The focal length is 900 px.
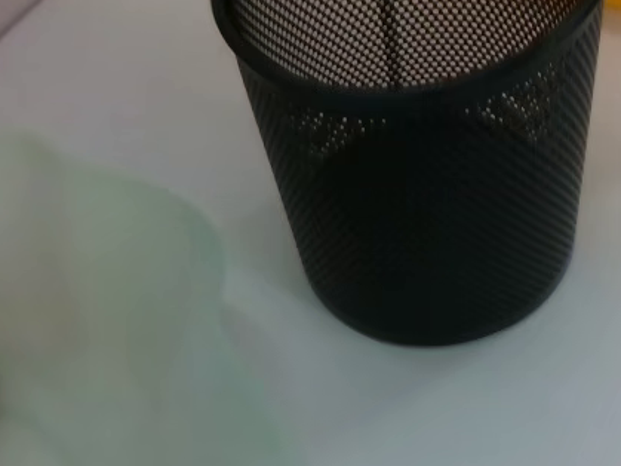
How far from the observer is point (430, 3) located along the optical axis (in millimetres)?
247

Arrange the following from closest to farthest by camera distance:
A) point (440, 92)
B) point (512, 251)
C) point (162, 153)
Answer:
point (440, 92)
point (512, 251)
point (162, 153)

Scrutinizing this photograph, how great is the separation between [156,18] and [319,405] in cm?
18.0

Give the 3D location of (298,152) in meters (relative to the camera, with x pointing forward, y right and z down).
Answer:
(0.201, -0.003, -0.018)

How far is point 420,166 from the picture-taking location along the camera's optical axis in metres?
0.193

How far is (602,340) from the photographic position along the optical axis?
0.812 feet

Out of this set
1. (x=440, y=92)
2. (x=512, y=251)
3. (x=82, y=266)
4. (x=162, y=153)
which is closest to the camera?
(x=440, y=92)

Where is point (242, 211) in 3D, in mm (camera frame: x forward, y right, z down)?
(294, -22, -7)

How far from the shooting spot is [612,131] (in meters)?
0.286

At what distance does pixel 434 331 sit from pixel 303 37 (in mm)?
86

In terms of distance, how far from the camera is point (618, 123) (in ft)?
0.942

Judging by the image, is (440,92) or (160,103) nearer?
(440,92)

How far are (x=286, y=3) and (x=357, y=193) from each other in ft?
0.185

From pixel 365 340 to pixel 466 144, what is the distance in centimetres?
8.8

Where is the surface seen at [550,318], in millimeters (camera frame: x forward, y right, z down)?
(254, 66, 24)

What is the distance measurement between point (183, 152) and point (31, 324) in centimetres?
8.0

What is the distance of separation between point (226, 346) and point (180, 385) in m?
0.018

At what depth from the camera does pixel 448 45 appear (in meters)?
0.257

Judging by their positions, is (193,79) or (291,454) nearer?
(291,454)

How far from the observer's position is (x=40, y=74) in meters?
0.348

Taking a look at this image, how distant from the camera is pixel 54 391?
0.868 ft

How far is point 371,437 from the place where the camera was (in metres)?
0.243

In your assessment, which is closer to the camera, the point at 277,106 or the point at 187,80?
the point at 277,106
